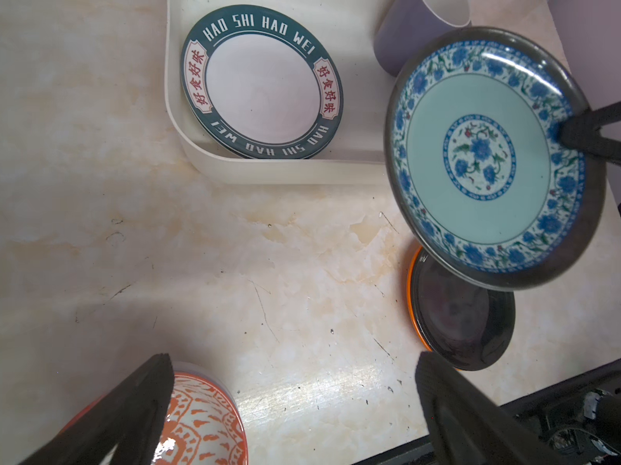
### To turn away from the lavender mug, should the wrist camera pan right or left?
left

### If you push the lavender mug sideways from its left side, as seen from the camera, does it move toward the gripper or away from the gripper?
away from the gripper

